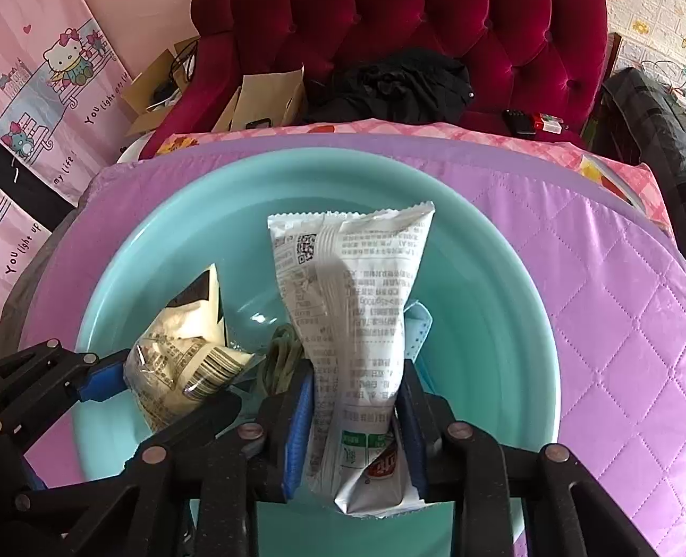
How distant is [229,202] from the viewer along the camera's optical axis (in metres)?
0.203

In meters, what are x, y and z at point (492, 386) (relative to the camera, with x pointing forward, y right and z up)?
(0.141, 0.073, -0.053)

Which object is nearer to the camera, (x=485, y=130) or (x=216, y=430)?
(x=216, y=430)

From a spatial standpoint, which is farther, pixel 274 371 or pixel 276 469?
pixel 274 371

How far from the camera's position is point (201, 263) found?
218mm

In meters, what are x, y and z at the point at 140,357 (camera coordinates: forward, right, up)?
(0.119, -0.088, -0.034)

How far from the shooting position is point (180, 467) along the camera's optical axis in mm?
69

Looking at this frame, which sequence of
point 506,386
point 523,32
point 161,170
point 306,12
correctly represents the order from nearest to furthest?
1. point 506,386
2. point 161,170
3. point 523,32
4. point 306,12

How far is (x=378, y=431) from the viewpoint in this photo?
98 millimetres

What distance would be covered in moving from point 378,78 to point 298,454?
2.629 feet

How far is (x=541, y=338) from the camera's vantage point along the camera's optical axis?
119 mm

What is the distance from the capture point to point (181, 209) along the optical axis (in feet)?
0.635

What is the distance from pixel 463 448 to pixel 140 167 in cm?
45.5

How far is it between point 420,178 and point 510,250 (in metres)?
0.060

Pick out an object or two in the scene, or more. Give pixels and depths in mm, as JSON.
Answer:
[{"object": "teal plastic basin", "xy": [477, 320], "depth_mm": 154}, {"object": "silver printed snack bag", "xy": [355, 299], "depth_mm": 108}, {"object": "blue face mask", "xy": [419, 325], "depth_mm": 150}, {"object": "red tufted sofa", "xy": [414, 7], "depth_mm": 631}, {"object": "purple mat", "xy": [626, 320], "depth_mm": 186}]

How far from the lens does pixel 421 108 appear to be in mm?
671

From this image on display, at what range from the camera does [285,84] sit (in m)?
0.818

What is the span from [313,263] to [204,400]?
7.3 cm
